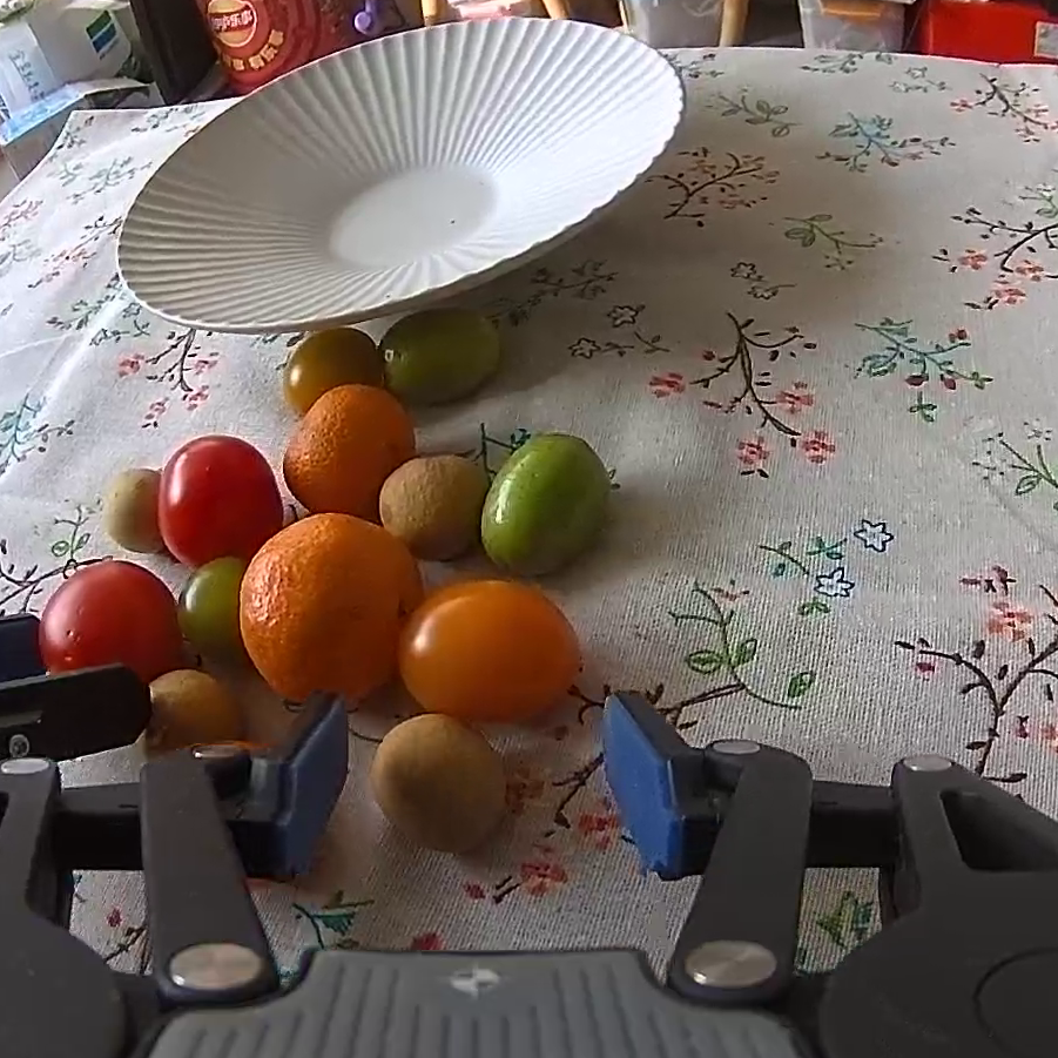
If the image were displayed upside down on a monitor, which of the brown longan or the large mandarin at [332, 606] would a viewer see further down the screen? The large mandarin.
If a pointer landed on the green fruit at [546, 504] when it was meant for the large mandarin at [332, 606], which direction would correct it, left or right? Left.
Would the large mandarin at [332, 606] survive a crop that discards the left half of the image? No.
